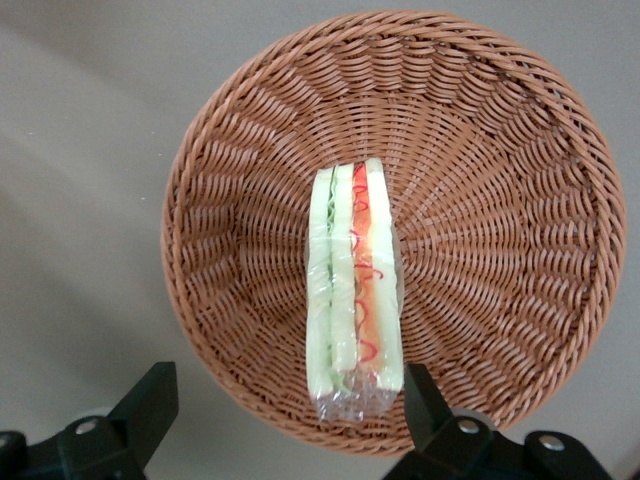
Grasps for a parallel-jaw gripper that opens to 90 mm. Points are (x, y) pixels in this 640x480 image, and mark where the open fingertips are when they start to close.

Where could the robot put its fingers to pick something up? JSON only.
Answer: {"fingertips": [[280, 334], [429, 306]]}

